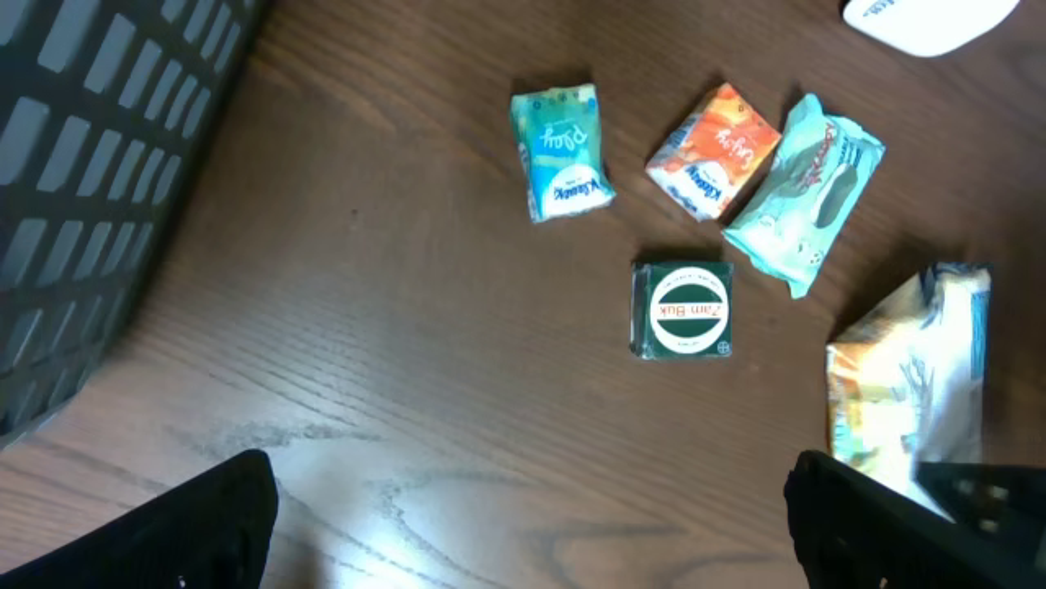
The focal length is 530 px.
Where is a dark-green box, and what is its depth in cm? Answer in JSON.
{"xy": [680, 288], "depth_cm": 34.0}
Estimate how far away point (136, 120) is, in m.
0.206
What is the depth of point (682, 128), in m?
0.342
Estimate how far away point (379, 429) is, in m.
0.337
